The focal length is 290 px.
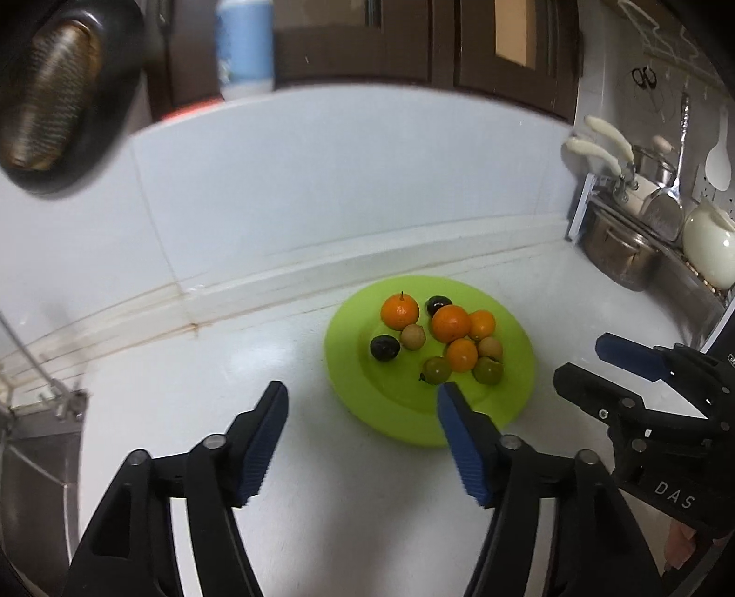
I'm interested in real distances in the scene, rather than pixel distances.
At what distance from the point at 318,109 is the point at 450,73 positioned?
224 millimetres

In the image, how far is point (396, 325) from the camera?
11.69 inches

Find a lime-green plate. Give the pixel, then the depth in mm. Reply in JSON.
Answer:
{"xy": [347, 384], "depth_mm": 243}

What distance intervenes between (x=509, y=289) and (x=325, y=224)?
10.42 inches

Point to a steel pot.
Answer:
[617,258]

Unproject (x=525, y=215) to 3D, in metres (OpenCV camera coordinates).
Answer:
(0.284, -0.151, 0.443)

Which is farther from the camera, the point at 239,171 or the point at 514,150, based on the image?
the point at 514,150

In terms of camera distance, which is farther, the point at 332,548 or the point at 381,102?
the point at 381,102

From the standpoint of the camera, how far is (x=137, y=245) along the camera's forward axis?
23.8 cm

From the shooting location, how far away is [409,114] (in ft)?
0.89

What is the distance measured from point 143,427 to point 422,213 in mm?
423

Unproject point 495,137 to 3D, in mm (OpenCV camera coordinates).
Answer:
(177, -226, 323)

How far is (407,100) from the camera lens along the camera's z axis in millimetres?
260

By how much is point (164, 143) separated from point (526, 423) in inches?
17.20

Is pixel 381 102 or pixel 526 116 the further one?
pixel 526 116

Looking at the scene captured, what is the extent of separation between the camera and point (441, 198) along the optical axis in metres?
0.36

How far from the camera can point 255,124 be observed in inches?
8.78

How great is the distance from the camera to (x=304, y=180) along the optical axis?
0.28 m

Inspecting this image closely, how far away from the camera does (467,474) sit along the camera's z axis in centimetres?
7.4

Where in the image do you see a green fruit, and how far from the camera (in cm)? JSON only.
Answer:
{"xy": [437, 370], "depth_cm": 24.4}
